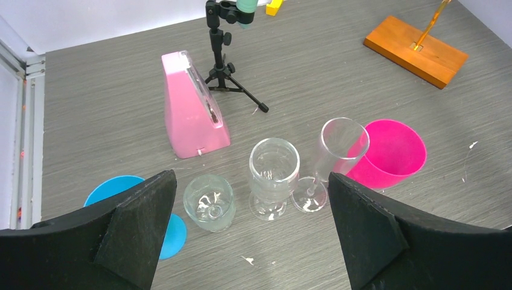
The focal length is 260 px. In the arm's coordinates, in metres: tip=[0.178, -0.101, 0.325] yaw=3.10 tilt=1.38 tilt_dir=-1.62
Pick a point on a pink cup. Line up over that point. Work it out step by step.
Pink cup: at (393, 159)
Spot straight below the gripper: (250, 251)
Gap right in the picture ~ 0.208 m
Gap up in the picture ~ 0.108 m
Picture right, in the arm's axes = (cos(yaw), sin(yaw)) = (cos(3.10), sin(3.10)) = (-0.999, 0.042)
Picture up, in the arm's axes = (-sin(yaw), cos(yaw)) = (-0.042, -0.999)
Move = gap right * picture right + gap up * picture up = 0.208 * (-0.999, 0.042) + 0.108 * (-0.042, -0.999) = (-0.212, -0.099) m
Target = tip + move = (0.178, -0.101) + (-0.212, -0.099) = (-0.034, -0.200) m
Length of the move = sqrt((-0.212)**2 + (-0.099)**2) = 0.234 m
Lined up to begin with (within 0.02 m)? 0.234 >= 0.02, so no
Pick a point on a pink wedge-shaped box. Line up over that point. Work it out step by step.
Pink wedge-shaped box: at (198, 132)
Spot straight below the gripper: (250, 251)
Gap right in the picture ~ -0.092 m
Gap up in the picture ~ 0.182 m
Picture right, in the arm's axes = (cos(yaw), sin(yaw)) = (cos(3.10), sin(3.10)) = (-0.999, 0.042)
Picture up, in the arm's axes = (-sin(yaw), cos(yaw)) = (-0.042, -0.999)
Move = gap right * picture right + gap up * picture up = -0.092 * (-0.999, 0.042) + 0.182 * (-0.042, -0.999) = (0.084, -0.186) m
Target = tip + move = (0.178, -0.101) + (0.084, -0.186) = (0.262, -0.287) m
Length of the move = sqrt(0.084**2 + (-0.186)**2) = 0.204 m
Lined up to begin with (within 0.02 m)? 0.204 >= 0.02, so no
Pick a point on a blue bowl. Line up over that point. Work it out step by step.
Blue bowl: at (119, 183)
Spot straight below the gripper: (250, 251)
Gap right in the picture ~ -0.161 m
Gap up in the picture ~ 0.057 m
Picture right, in the arm's axes = (cos(yaw), sin(yaw)) = (cos(3.10), sin(3.10)) = (-0.999, 0.042)
Picture up, in the arm's axes = (-sin(yaw), cos(yaw)) = (-0.042, -0.999)
Move = gap right * picture right + gap up * picture up = -0.161 * (-0.999, 0.042) + 0.057 * (-0.042, -0.999) = (0.158, -0.064) m
Target = tip + move = (0.178, -0.101) + (0.158, -0.064) = (0.336, -0.165) m
Length of the move = sqrt(0.158**2 + (-0.064)**2) = 0.170 m
Lined up to begin with (within 0.02 m)? 0.170 >= 0.02, so no
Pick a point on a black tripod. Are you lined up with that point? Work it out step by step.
Black tripod: at (228, 14)
Spot straight below the gripper: (250, 251)
Gap right in the picture ~ -0.035 m
Gap up in the picture ~ 0.310 m
Picture right, in the arm's axes = (cos(yaw), sin(yaw)) = (cos(3.10), sin(3.10)) = (-0.999, 0.042)
Picture up, in the arm's axes = (-sin(yaw), cos(yaw)) = (-0.042, -0.999)
Move = gap right * picture right + gap up * picture up = -0.035 * (-0.999, 0.042) + 0.310 * (-0.042, -0.999) = (0.022, -0.311) m
Target = tip + move = (0.178, -0.101) + (0.022, -0.311) = (0.200, -0.412) m
Length of the move = sqrt(0.022**2 + (-0.311)**2) = 0.312 m
Lined up (within 0.02 m)? 0.312 >= 0.02, so no
